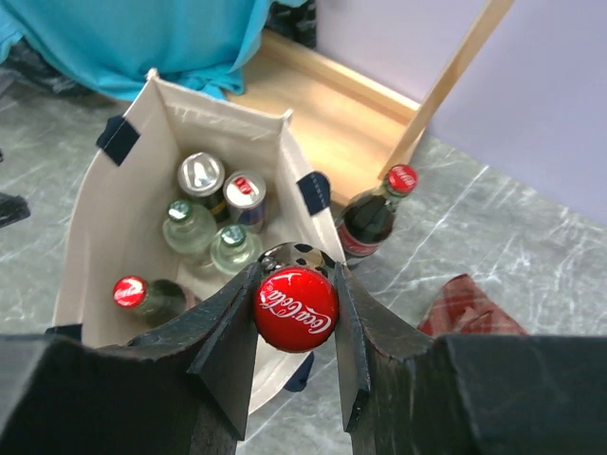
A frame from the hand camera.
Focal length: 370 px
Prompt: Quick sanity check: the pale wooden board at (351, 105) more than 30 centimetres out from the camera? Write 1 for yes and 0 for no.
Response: 1

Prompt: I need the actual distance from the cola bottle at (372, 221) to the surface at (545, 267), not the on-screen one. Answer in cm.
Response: The distance is about 41.8 centimetres.

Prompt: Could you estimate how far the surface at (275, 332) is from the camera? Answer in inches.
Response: I'd estimate 4.6 inches.

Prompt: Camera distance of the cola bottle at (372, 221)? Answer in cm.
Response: It's roughly 39.7 centimetres from the lens.

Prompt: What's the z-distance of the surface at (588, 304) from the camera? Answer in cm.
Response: The depth is 62.0 centimetres.

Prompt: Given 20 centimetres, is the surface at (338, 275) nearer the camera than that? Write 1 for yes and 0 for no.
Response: 1

